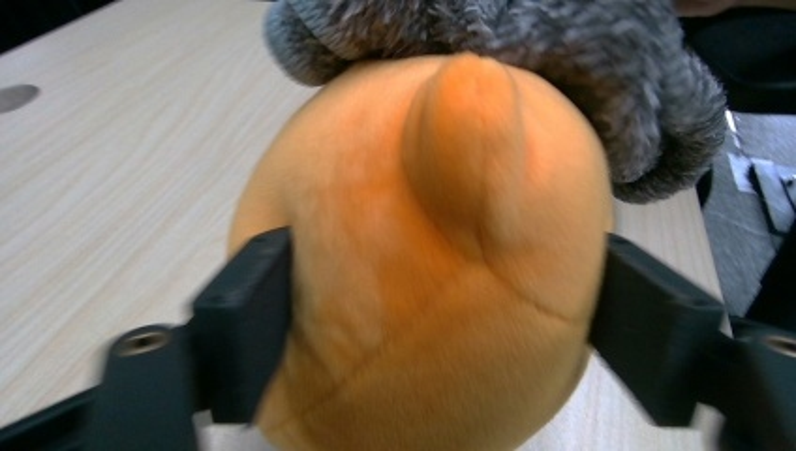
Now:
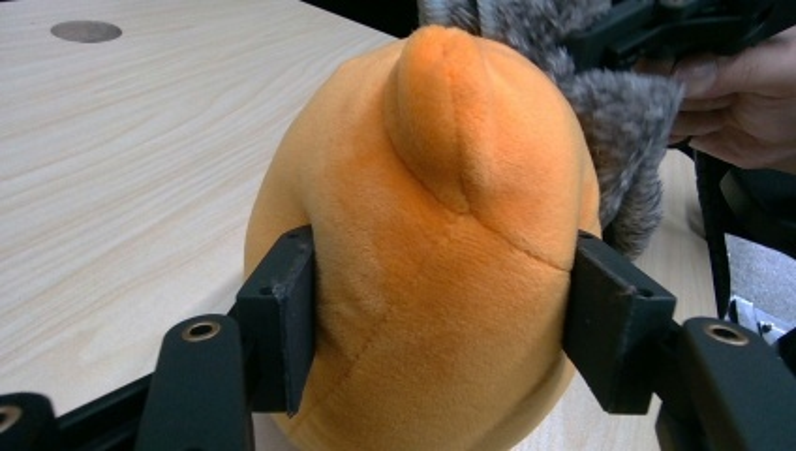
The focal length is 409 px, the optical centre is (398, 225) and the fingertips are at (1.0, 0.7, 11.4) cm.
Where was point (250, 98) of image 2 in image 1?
[181, 119]
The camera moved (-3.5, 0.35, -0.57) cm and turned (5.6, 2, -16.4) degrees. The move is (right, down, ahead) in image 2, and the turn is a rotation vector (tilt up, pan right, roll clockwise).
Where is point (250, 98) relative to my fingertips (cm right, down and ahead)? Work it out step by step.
Same point in image 1: (181, 119)
Lens distortion: small
Without the rotation = (181, 119) rotated by (-5.6, -2, 16.4) degrees = (202, 101)
Disparity in x = 202 - 250 = -48 px
Pixels from centre = 202 - 398 = -196 px
Depth = (focal length × move right - pixels from centre × move ahead) / disparity = (409 × (-3.5) - (-196) × (-0.57)) / (-48) = (-1431.5 - 111.72) / (-48) = -1543.22 / (-48) = 32.2 cm
Right of the camera = (x - centre x) × depth / focal length = (250 - 398) × 32.2 / 409 = -11.7 cm
Down from the camera = (y - centre y) × depth / focal length = (98 - 225) × 32.2 / 409 = -10.0 cm
From the fingertips = (right, down, depth) - fingertips = (-11.7, -10.0, 32.2) - (1.0, 0.7, 11.4) = (-12.7, -10.7, 20.8) cm
Would the fingertips close on that exact spot? no
